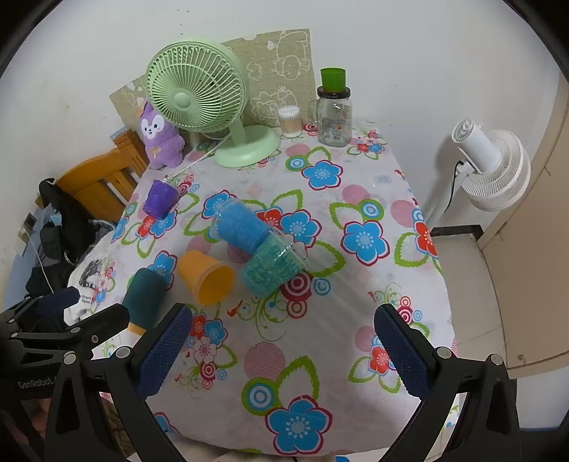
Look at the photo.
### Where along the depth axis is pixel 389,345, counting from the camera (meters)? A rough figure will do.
0.09 m.

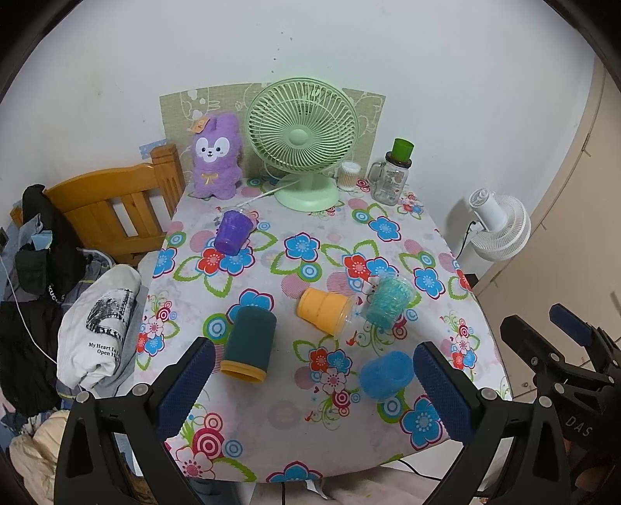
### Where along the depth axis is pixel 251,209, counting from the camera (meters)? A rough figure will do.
0.57 m.

